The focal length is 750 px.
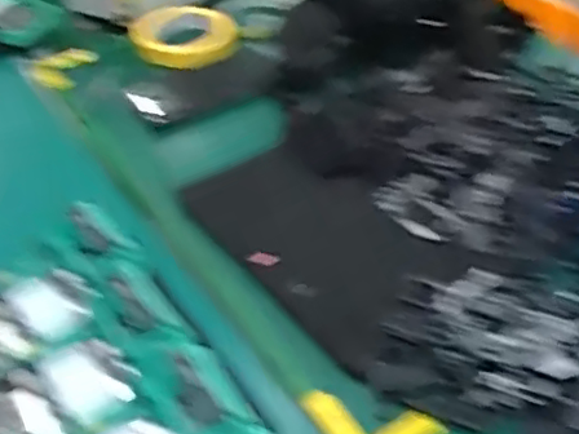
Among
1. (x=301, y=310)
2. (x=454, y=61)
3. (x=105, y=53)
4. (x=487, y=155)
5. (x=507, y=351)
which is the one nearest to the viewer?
(x=507, y=351)

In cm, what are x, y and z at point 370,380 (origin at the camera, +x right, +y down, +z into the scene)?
(5.6, 11.4, 52.1)

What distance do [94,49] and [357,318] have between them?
507 mm

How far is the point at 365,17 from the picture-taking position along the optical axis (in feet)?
2.577

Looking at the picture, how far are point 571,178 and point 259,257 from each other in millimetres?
287

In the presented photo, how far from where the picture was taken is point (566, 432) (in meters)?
0.476

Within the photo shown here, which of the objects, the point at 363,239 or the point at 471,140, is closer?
the point at 363,239

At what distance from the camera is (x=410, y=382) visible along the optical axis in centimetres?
51.8

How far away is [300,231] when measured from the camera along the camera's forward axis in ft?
2.049

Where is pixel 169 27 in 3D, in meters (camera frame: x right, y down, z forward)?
(-0.137, -0.217, 0.874)

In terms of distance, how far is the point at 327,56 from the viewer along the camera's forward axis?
80.4 centimetres

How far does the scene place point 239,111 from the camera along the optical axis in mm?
784

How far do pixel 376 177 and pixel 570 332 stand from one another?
0.222m

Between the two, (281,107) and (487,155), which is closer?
(487,155)

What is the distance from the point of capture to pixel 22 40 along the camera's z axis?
0.890m

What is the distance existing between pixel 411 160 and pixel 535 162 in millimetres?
111

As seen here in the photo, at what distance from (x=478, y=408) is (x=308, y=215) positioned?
221 millimetres

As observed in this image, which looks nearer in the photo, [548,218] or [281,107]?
[548,218]

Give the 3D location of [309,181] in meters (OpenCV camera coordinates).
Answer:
(0.018, -0.031, 0.670)

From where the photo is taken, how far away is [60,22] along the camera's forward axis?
94.2cm

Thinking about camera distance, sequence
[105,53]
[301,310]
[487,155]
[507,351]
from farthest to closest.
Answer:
[105,53] > [487,155] > [301,310] > [507,351]

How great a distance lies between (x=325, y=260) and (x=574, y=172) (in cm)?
24.7

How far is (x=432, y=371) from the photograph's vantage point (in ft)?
1.705
